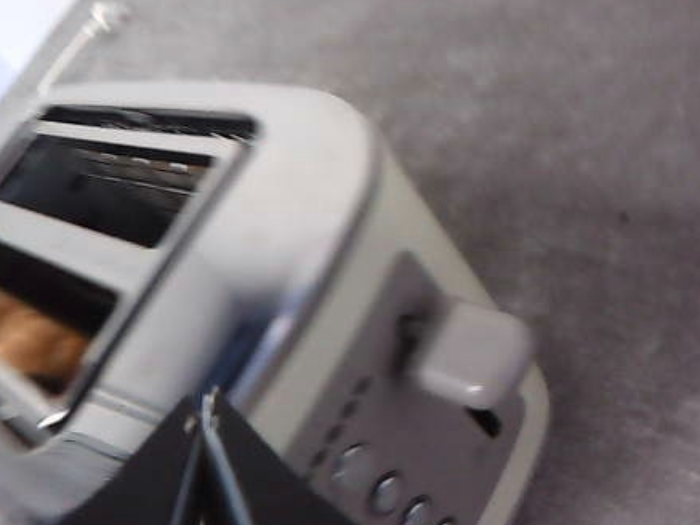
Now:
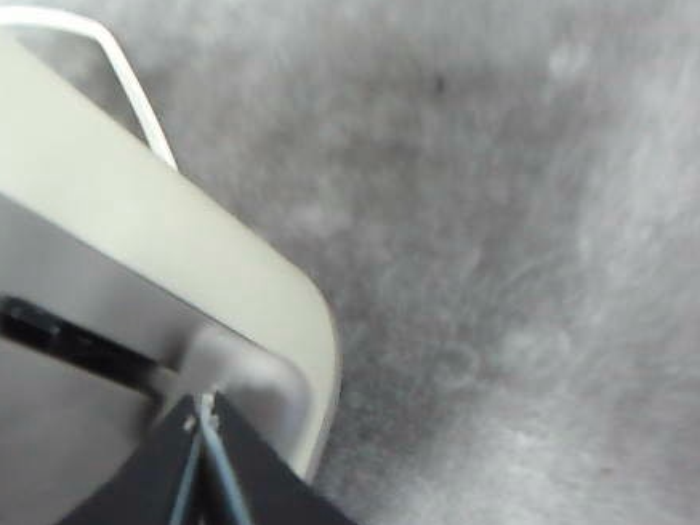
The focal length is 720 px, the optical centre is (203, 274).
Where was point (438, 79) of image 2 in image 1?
[621, 213]
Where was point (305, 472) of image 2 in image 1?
[525, 480]
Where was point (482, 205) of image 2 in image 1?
[660, 307]
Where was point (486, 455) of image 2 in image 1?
[663, 486]
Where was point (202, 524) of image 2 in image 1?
on the gripper
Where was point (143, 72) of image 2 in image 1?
hidden
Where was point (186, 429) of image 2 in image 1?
on the gripper
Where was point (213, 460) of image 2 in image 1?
on the gripper
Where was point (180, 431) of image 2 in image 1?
on the gripper
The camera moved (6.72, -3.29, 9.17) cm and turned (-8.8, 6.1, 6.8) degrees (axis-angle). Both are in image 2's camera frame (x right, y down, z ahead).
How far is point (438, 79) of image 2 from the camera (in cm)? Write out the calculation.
In image 1: (621, 213)
Lens distortion: small
Without the rotation = (621, 213) rotated by (8.8, -6.1, -6.8) degrees = (519, 62)
Parallax in x = 519 - 438 = 81 px
Pixels from centre = 519 - 203 = 316 px
Depth = (focal length · move right - pixels from centre · move ahead) / parallax = (720 · 6.72 - 316 · 9.17) / 81 = (4838.4 - 2897.72) / 81 = 1940.68 / 81 = 24.0 cm
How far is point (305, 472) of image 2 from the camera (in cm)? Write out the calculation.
In image 1: (525, 480)
Lens distortion: small
Without the rotation = (525, 480) rotated by (8.8, -6.1, -6.8) degrees = (444, 327)
Parallax in y = 327 - 472 = -145 px
Pixels from centre = 327 - 274 = 53 px
Depth = (focal length · move down - pixels from centre · move ahead) / parallax = (720 · (-3.29) - 53 · 9.17) / (-145) = (-2368.8 - 486.01) / (-145) = -2854.81 / (-145) = 19.7 cm
